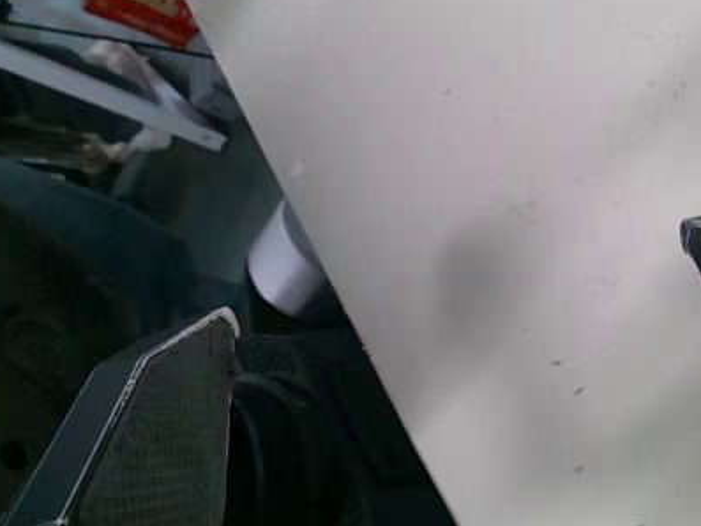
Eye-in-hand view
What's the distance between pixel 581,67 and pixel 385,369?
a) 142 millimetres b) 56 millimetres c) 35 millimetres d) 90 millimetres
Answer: d)
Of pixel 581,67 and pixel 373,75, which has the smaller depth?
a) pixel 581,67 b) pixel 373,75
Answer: a)
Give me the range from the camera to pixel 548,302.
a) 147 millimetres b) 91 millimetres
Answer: a)
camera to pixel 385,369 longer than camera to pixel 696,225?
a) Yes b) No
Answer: a)
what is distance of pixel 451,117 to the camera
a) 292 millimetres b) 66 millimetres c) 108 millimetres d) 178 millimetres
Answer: d)
